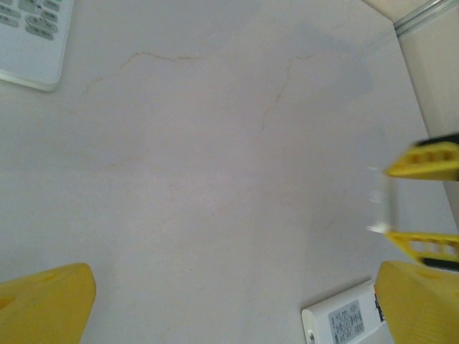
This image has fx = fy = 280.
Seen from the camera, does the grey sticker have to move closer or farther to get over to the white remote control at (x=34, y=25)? Closer
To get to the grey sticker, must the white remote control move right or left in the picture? Right
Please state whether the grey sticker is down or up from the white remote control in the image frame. Down
